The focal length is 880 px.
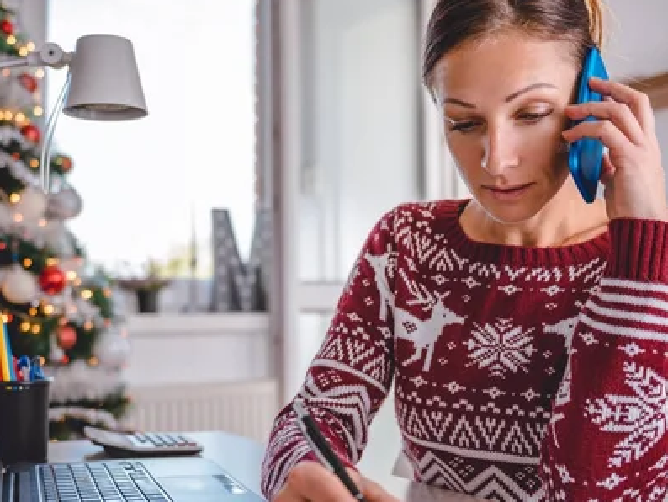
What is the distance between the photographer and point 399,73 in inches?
142

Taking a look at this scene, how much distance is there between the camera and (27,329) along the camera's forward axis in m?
2.14

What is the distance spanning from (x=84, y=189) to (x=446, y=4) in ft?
6.88

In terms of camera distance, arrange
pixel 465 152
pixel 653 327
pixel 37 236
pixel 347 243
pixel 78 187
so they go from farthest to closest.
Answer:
pixel 347 243
pixel 78 187
pixel 37 236
pixel 465 152
pixel 653 327

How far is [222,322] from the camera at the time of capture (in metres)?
3.11

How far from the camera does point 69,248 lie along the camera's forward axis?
2318 mm

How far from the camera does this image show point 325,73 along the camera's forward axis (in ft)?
11.2

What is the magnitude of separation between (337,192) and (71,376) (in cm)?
146

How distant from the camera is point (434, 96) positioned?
1079 millimetres

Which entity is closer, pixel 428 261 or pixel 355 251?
pixel 428 261

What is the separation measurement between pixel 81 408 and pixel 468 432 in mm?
1463

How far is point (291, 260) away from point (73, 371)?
1100 millimetres

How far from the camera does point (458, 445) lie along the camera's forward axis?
1060 mm

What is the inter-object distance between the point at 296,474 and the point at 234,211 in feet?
8.68

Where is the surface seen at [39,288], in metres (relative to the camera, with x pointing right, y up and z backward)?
(-0.74, -0.10, -2.20)

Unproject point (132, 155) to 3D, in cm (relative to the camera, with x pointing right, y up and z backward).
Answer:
(-69, 33, -303)

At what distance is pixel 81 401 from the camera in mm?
2292

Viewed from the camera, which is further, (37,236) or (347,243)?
(347,243)

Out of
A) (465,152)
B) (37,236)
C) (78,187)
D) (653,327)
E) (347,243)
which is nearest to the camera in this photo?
(653,327)

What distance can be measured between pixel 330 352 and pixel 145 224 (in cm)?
208

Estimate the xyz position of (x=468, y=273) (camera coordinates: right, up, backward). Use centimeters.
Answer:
(18, -3, -114)

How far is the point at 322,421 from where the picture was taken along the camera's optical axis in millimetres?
1000

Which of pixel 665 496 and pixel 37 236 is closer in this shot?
pixel 665 496
